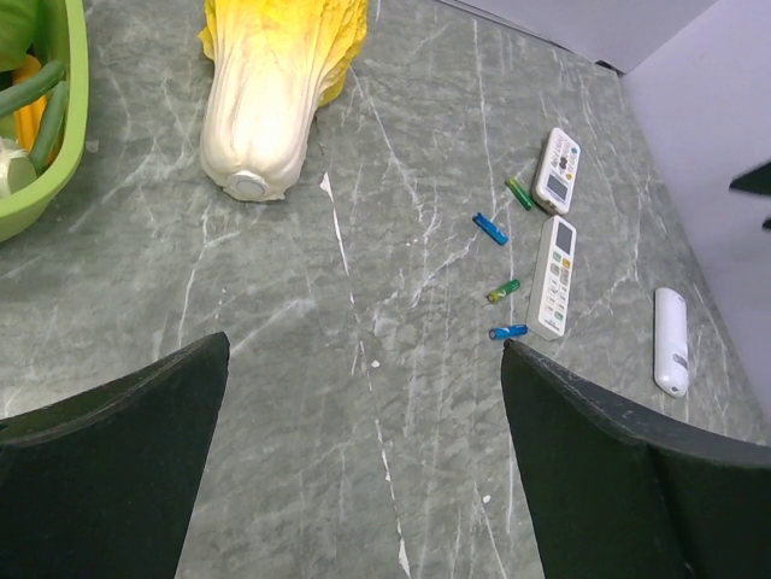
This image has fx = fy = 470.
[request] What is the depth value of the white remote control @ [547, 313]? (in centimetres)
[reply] 46.9 cm
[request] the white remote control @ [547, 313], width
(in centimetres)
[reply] 3.8 cm
